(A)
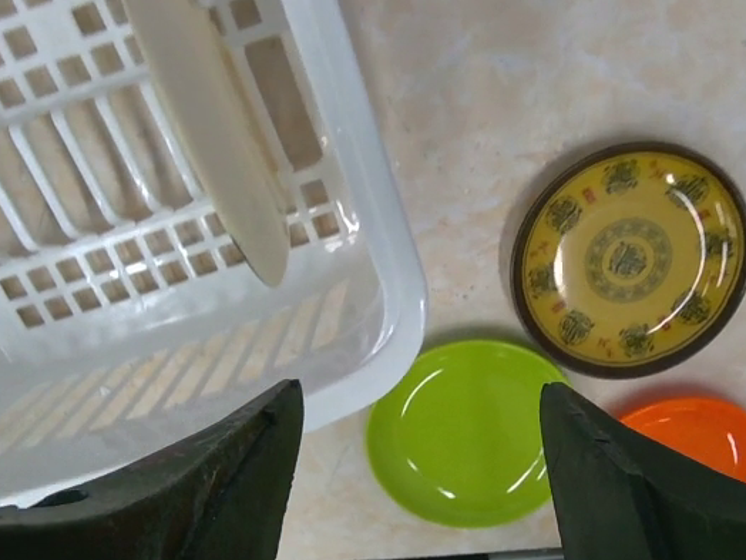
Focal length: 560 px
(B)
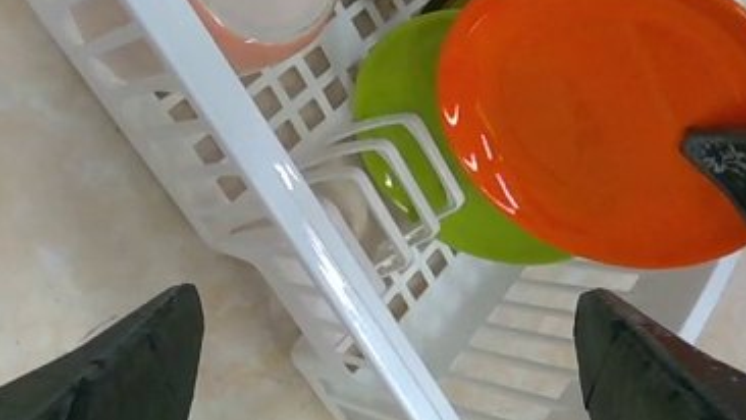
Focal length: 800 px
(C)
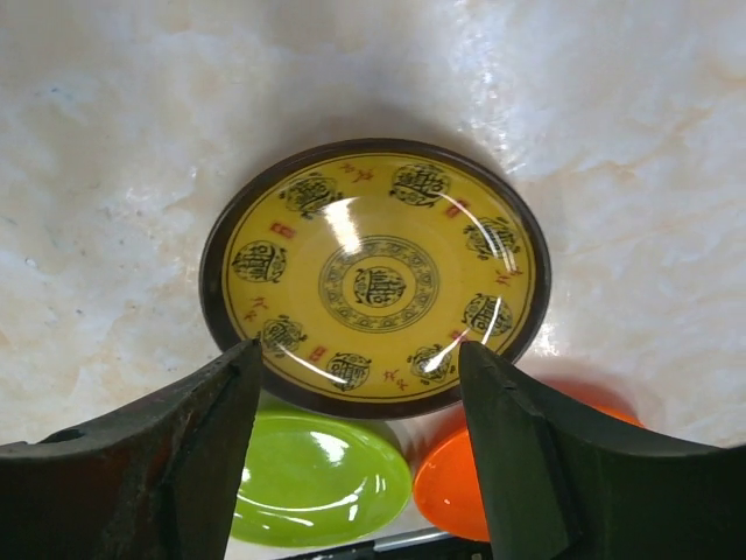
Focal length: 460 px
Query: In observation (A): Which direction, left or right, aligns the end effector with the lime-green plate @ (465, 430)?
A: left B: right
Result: B
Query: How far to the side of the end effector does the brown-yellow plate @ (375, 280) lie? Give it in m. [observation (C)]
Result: 0.005 metres to the right.
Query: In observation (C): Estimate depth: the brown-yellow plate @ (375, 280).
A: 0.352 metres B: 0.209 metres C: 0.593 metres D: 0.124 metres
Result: B
